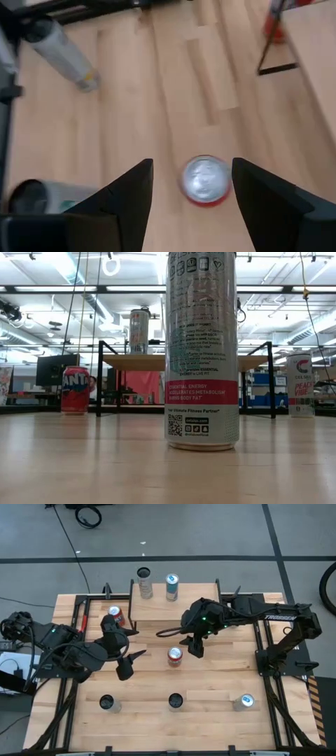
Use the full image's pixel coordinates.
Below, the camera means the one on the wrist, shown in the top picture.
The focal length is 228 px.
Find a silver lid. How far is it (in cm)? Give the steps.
Position in the image: (206, 180)
Edges: (183, 170), (229, 190)
Size in the image = √((229 - 183)² + (190 - 170)²) = 50 px
True size ≈ 5.8 cm
Distance = focal length × true size / size in the image = 228 × 5.8 / 50 = 26.4 cm
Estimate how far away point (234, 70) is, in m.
0.45
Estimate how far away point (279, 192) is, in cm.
7.0
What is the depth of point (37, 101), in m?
0.49
